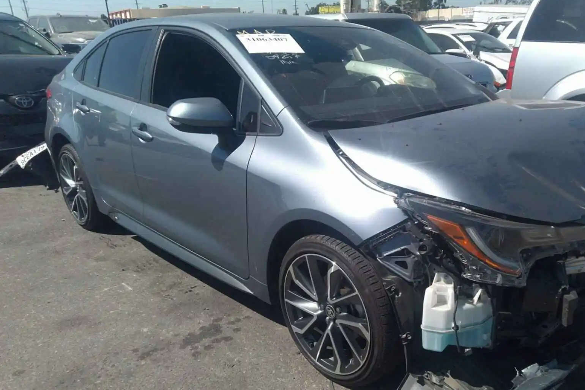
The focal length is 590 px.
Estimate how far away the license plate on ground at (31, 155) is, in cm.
602.1
